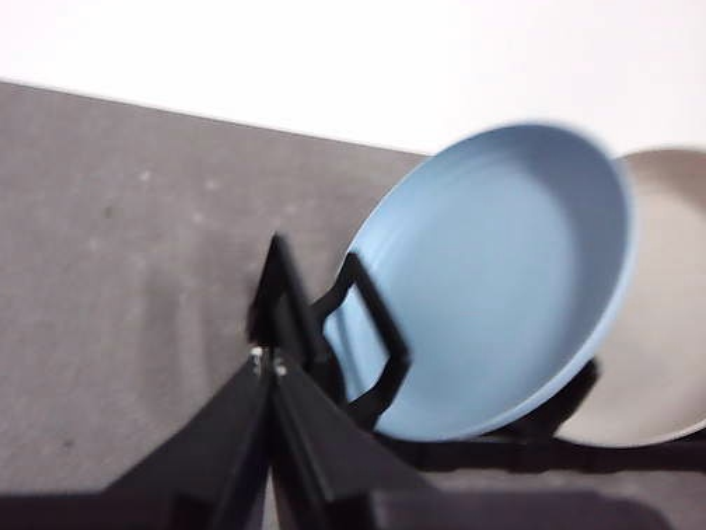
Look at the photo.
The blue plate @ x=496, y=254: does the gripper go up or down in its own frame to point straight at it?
Down.

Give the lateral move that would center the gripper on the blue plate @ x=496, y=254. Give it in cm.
Right 13.9 centimeters.

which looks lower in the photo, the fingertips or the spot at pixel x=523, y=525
The spot at pixel x=523, y=525.

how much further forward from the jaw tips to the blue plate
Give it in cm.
Approximately 24.5 centimeters.

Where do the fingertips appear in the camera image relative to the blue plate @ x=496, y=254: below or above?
Below.

